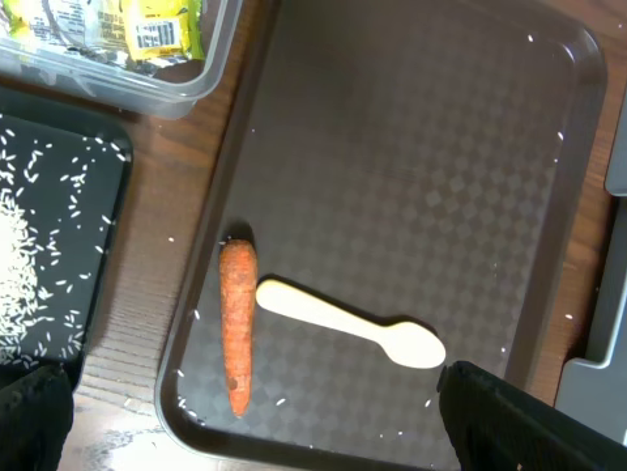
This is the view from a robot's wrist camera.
fingertips to the carrot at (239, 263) under 34 cm?
Yes.

Robot self-check: advance 13 cm in gripper direction; still short of the smooth yellow spoon?
Yes.

In which direction and by how much should the end effector translate sideways to align with the smooth yellow spoon? (Unit: centimetres)
Just about 13.0 cm right.

